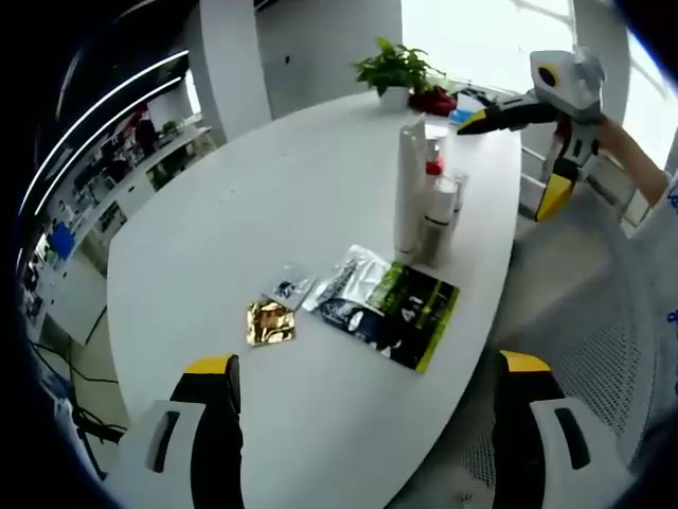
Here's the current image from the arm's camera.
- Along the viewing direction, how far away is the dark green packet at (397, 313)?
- ~9.9 in.
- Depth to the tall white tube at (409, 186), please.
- ~7.7 in.
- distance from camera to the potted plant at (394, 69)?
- ~26.2 in.
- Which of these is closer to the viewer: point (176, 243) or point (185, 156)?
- Point (176, 243).
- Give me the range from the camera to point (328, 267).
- ~12.0 in.
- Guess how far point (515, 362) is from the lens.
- ~3.1 in.
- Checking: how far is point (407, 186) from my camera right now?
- ~7.7 in.
